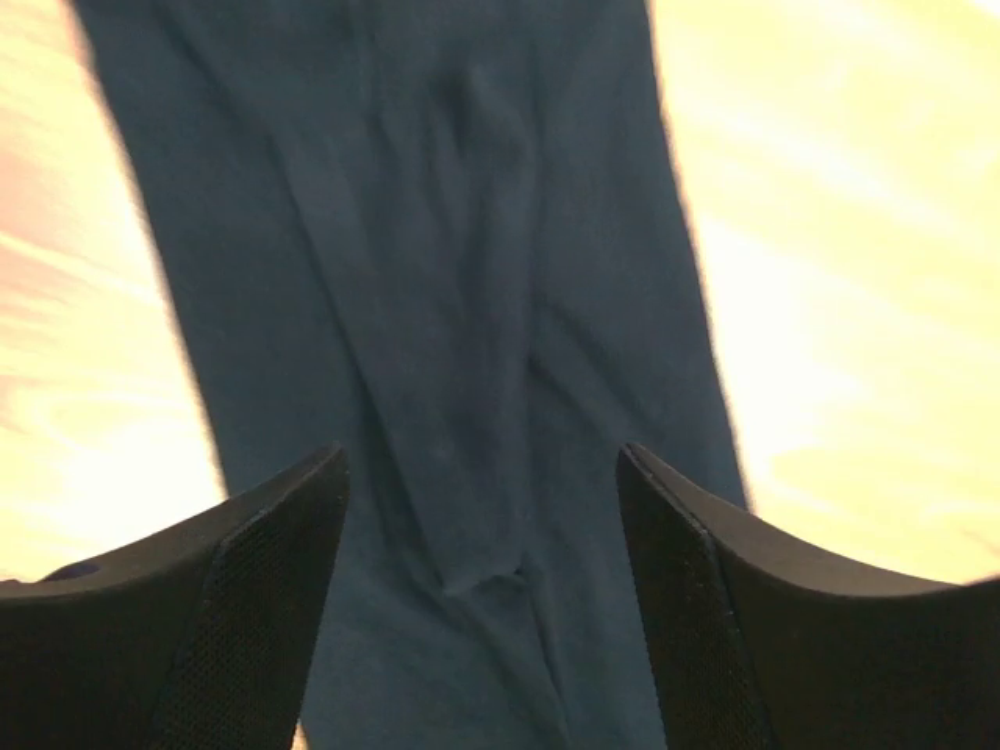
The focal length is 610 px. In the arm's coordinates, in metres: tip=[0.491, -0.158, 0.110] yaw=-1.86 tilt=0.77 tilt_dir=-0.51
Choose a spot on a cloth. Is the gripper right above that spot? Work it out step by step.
Cloth: pixel (455, 311)
Where the gripper would land: (438, 389)
Offset right in the picture ≈ 0.007 m
Offset up in the picture ≈ 0.031 m
Picture right, in the arm's axes = (cos(yaw), sin(yaw)) = (cos(-1.86), sin(-1.86)) = (-0.285, -0.958)
Picture up, in the arm's axes = (-sin(yaw), cos(yaw)) = (0.958, -0.285)
Move = offset right × picture right + offset up × picture up = 0.007 × (-0.285, -0.958) + 0.031 × (0.958, -0.285) = (0.028, -0.016) m
Goal = tip + move = (0.491, -0.158) + (0.028, -0.016) = (0.519, -0.174) m
Distance to move = √(0.028² + (-0.016)²) = 0.032 m
Lined up (within 0.02 m)? 0.032 ≥ 0.02, so no
